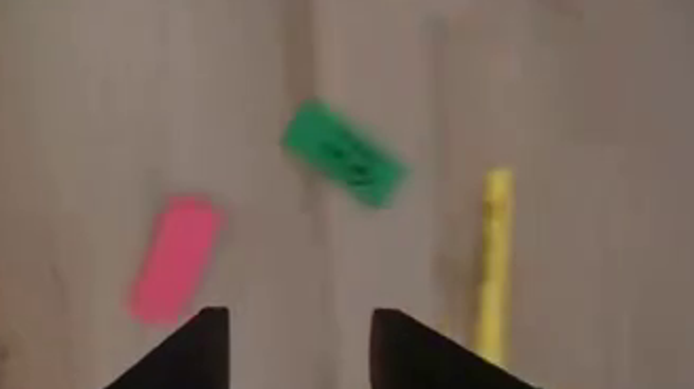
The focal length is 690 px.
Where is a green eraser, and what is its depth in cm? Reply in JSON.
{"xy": [322, 138], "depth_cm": 26.9}
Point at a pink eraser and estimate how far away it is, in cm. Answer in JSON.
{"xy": [191, 220], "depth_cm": 25.9}
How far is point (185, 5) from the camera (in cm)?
25.9
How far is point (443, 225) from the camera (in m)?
0.286
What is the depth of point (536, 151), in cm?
29.3
